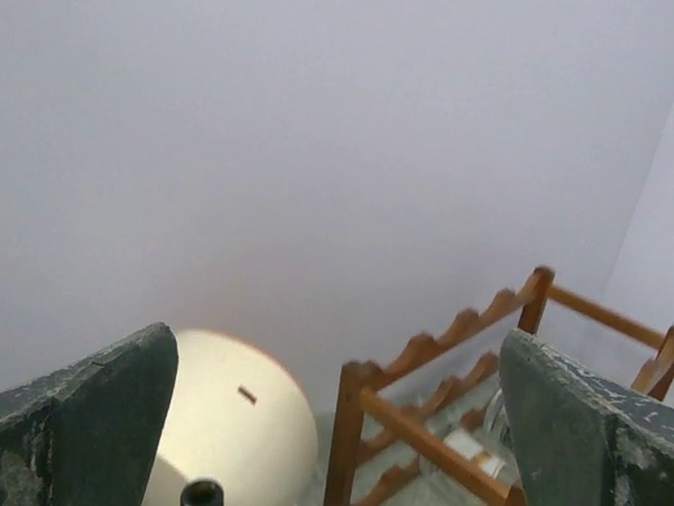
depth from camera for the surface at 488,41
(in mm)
742mm.
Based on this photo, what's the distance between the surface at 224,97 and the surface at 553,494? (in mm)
618mm.
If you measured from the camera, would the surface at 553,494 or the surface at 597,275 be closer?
The surface at 553,494.
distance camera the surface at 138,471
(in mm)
123mm.
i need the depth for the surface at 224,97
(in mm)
655mm.
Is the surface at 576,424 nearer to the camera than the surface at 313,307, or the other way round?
The surface at 576,424.
